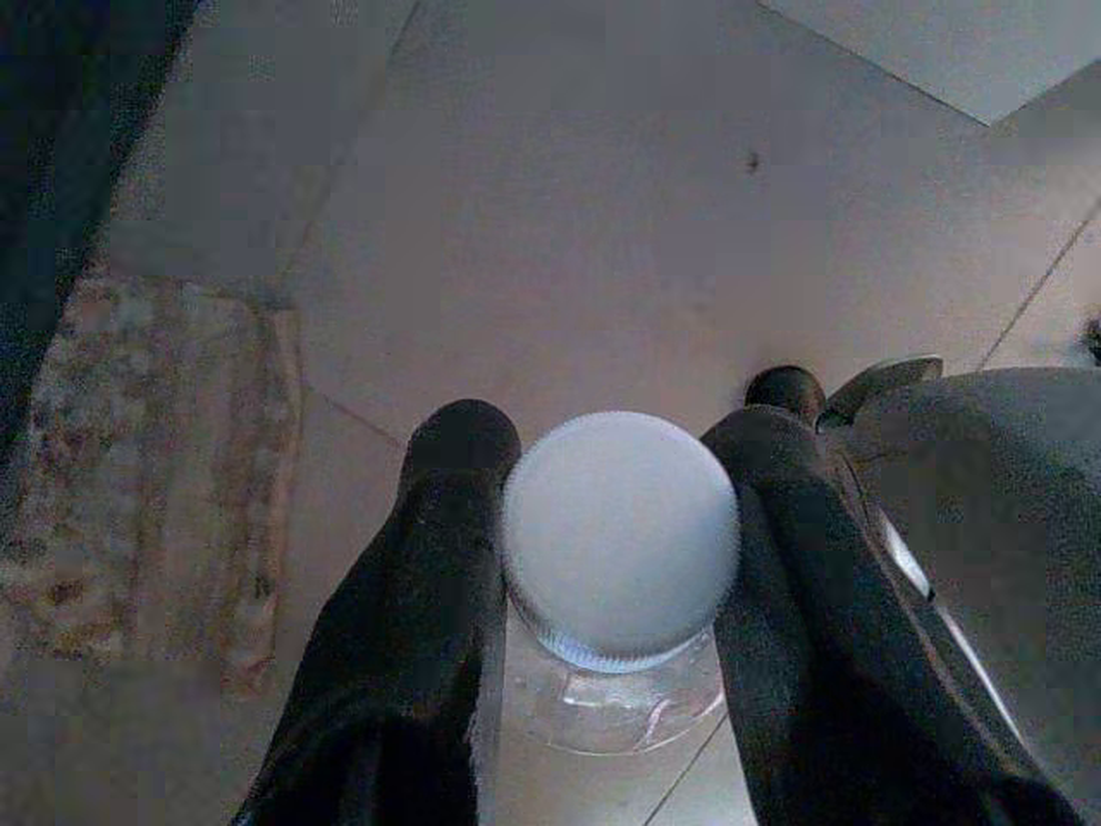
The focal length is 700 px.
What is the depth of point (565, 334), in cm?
61.3
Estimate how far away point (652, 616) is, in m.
0.07
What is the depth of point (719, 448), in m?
0.09
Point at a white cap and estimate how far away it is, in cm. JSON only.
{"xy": [621, 506], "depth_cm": 7.8}
